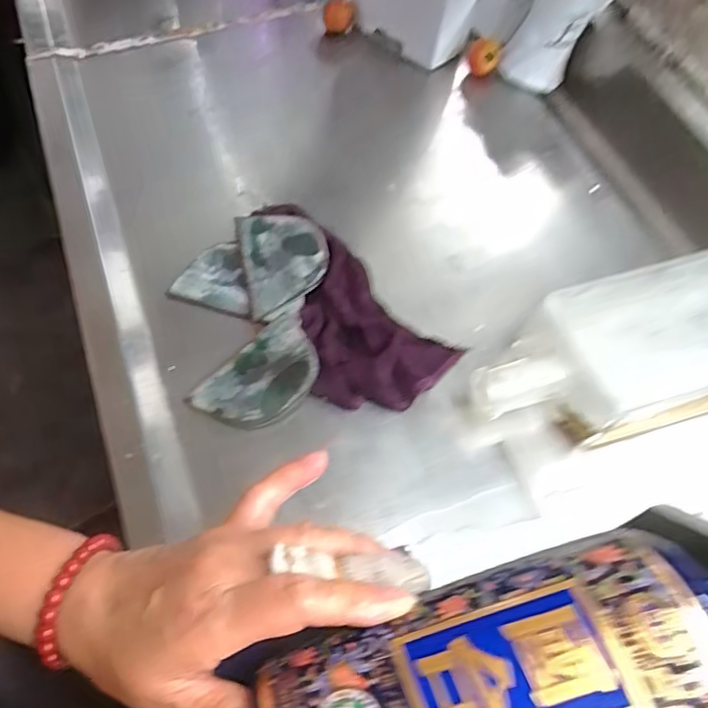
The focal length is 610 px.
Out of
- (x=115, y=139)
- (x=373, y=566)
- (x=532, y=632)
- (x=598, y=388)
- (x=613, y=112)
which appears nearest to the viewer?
(x=532, y=632)

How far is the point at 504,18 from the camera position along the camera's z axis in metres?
0.632

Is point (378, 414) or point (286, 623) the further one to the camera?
point (378, 414)

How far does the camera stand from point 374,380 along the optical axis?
0.403 m

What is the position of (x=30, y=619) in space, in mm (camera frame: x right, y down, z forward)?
(-142, 117, 238)

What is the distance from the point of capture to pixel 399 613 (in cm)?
22.6

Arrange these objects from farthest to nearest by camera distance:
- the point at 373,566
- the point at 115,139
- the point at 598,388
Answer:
1. the point at 115,139
2. the point at 598,388
3. the point at 373,566

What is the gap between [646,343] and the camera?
408 millimetres

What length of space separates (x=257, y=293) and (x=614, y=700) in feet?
1.063

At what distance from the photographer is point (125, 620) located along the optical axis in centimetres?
22.6

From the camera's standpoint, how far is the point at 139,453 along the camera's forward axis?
2.923 ft

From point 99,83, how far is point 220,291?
32.5cm

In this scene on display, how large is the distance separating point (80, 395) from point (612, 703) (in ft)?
3.142

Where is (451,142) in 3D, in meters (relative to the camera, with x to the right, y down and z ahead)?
(0.086, -0.198, 0.664)

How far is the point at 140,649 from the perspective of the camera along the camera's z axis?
0.216 meters

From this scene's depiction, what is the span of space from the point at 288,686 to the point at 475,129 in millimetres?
566

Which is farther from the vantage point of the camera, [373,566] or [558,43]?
[558,43]

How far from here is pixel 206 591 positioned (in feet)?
0.732

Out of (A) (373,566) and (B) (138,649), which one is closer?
(B) (138,649)

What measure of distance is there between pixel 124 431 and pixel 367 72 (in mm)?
576

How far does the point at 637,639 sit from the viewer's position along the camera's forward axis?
204 mm

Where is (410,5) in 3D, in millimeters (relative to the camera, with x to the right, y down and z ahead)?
(41, -297, 607)

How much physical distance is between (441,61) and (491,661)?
56.7 centimetres
